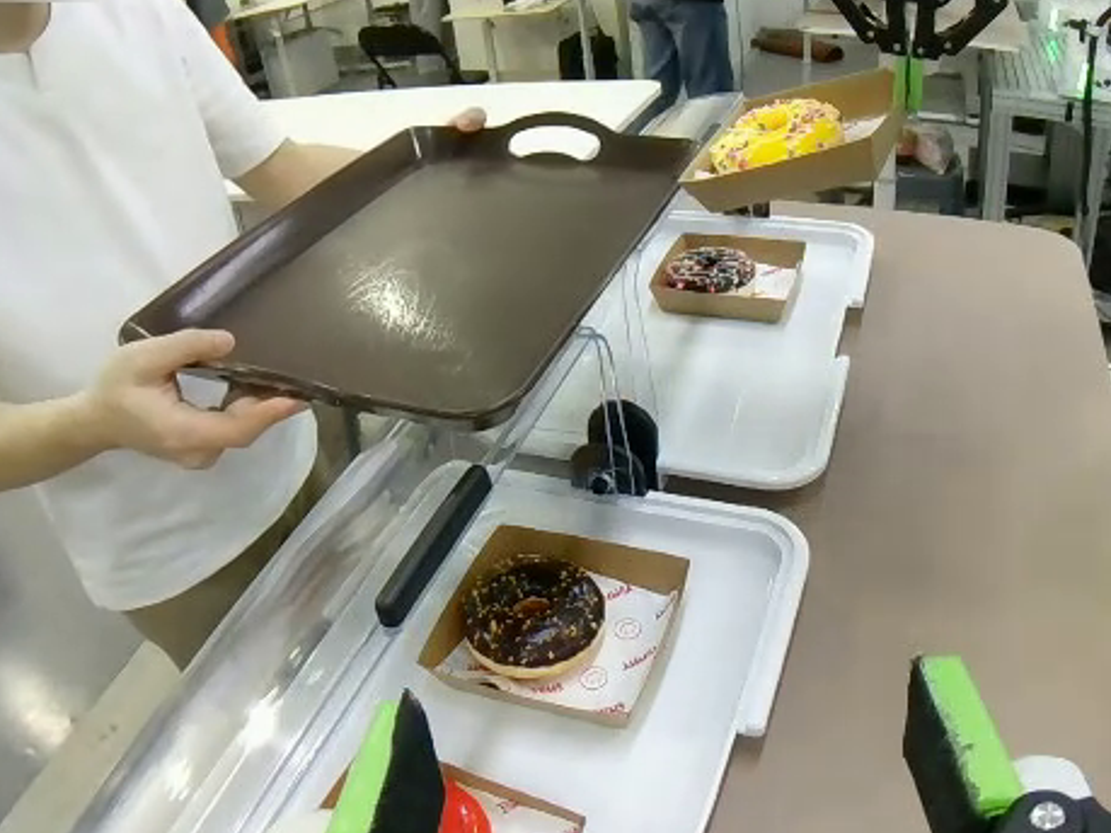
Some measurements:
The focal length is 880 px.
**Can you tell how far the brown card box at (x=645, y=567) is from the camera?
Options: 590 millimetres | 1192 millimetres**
590 millimetres

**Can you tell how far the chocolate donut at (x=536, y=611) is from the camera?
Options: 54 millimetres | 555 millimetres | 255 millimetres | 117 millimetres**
555 millimetres

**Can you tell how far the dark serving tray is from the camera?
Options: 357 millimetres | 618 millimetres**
618 millimetres

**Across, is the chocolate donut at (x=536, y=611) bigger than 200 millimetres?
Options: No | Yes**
No

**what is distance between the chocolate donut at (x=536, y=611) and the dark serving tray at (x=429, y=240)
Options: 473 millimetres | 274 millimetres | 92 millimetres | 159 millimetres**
274 millimetres

